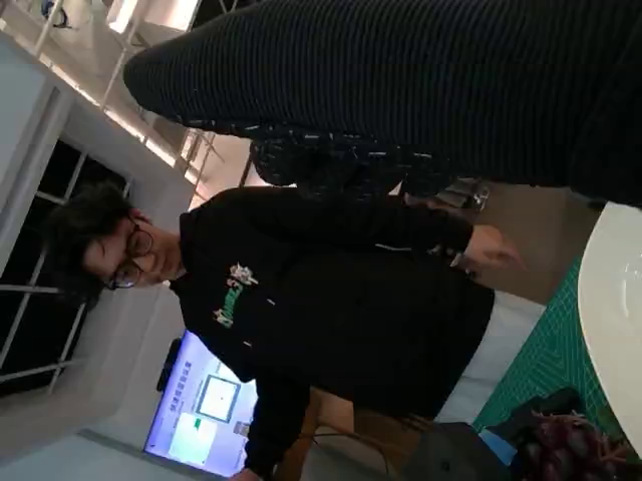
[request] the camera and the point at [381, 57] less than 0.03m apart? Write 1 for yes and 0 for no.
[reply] 0
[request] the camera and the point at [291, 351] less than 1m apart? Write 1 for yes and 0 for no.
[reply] 1
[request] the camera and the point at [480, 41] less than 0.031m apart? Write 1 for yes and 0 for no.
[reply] 0
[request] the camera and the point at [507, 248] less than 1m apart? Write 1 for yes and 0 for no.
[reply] 1
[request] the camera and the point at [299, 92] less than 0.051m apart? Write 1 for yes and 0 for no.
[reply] 0
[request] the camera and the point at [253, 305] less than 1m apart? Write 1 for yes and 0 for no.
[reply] 1
